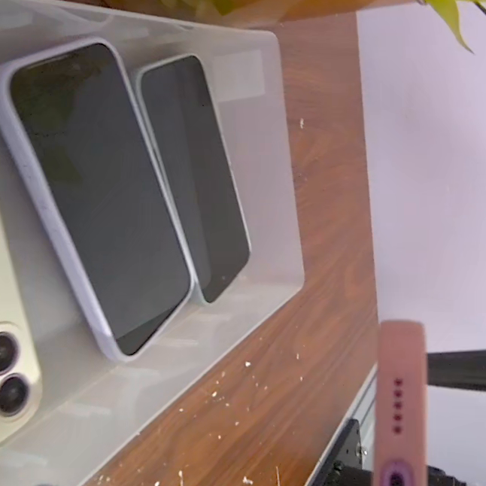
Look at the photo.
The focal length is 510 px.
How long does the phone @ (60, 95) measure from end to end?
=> 15.4 centimetres
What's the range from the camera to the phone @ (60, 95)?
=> 24.4 centimetres
